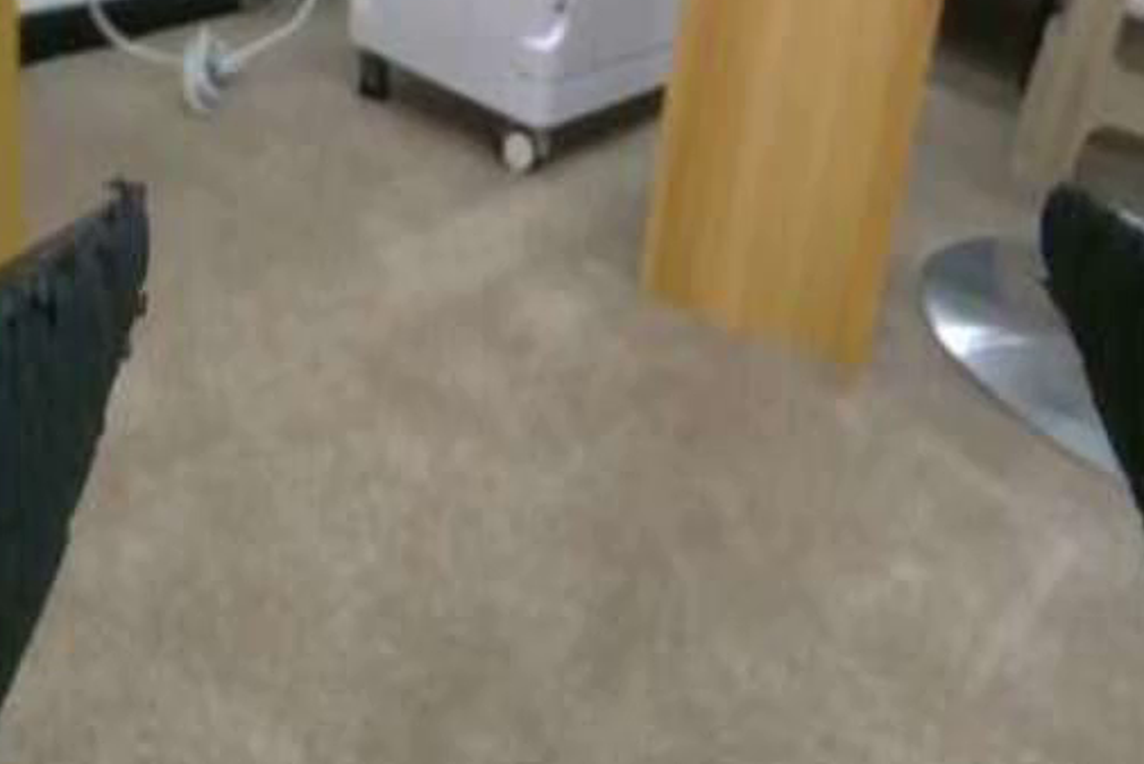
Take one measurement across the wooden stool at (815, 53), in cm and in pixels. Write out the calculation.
Actual size ~ 22.6 cm
Edge pixels: (679, 26), (924, 75)
Size in the image = sqrt((924 - 679)**2 + (75 - 26)**2) = 250 px
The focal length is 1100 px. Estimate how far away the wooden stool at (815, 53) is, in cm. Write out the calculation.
Distance from the camera = focal length * actual size / size in the image = 1100 * 22.6 / 250 = 99.4 cm
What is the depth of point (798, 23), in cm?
101.5
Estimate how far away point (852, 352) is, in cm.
112.5
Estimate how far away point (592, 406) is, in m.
1.00
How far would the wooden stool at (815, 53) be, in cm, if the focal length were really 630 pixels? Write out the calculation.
Distance from the camera = focal length * actual size / size in the image = 630 * 22.6 / 250 = 57.0 cm
